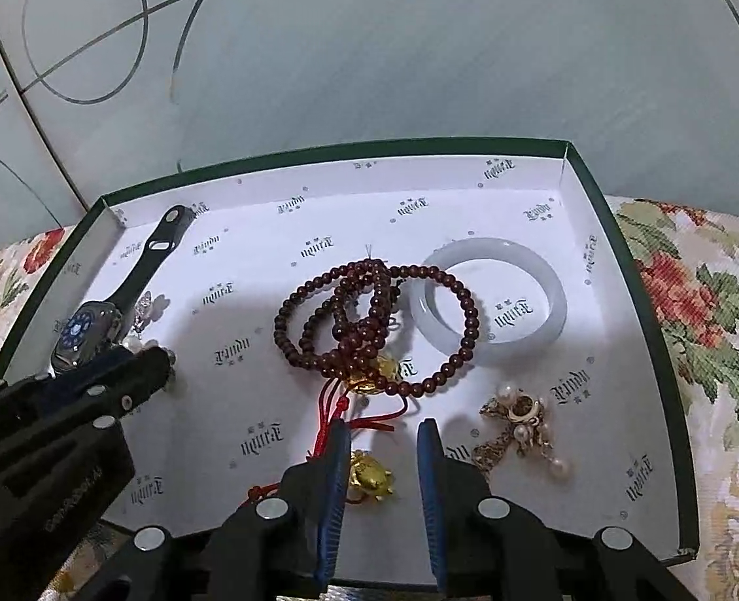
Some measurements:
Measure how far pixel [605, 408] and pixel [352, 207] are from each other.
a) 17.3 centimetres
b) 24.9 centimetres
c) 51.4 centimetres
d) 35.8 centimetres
a
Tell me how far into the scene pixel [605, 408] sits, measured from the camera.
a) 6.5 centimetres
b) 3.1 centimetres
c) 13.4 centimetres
c
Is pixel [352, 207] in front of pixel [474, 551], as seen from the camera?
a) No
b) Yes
a
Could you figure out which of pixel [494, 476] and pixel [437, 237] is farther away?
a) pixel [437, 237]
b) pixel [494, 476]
a
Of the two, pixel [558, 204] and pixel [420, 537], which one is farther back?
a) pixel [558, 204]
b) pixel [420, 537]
a
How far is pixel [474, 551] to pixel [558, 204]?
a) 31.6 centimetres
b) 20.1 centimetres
b
